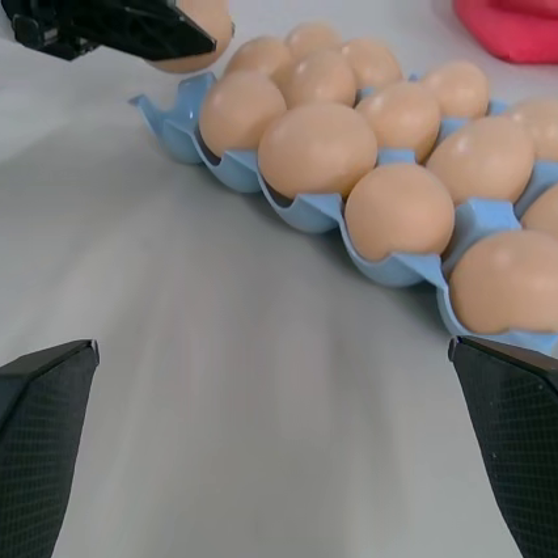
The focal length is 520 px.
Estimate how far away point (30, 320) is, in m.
0.21
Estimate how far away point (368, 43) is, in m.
0.30
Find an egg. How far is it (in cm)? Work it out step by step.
Pixel: (317, 149)
Opposite edges: (258, 152), (377, 147)
Size in the image = √((377 − 258)² + (152 − 147)²) = 119 px
Physical size ≈ 5.1 cm
Depth = focal length × physical size ÷ size in the image = 520 × 5.1 ÷ 119 = 22.3 cm
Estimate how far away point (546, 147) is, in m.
0.24
